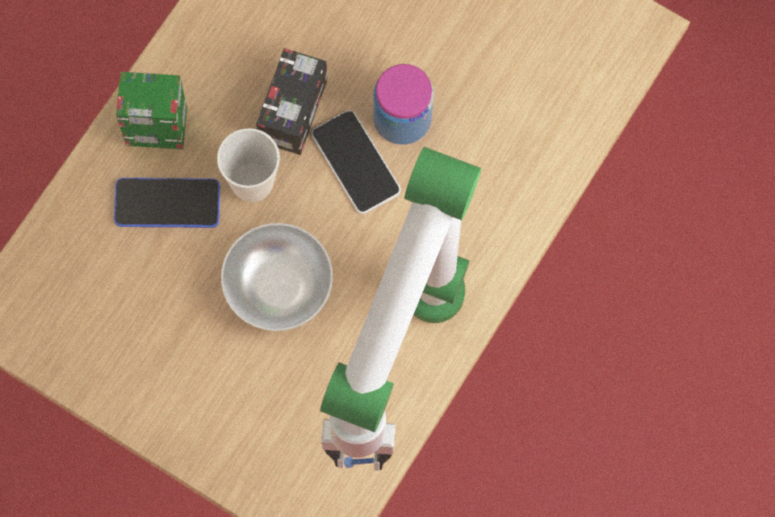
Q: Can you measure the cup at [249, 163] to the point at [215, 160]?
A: ~0.05 meters
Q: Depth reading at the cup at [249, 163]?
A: ~3.11 meters
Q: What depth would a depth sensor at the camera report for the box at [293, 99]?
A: ~3.05 meters
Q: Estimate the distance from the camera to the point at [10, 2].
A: ~4.16 meters
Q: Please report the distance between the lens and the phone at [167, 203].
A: ~3.08 meters
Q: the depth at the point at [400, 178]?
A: ~3.11 meters
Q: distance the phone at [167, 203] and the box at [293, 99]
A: ~0.24 meters
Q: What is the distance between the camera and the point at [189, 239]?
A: ~3.08 meters
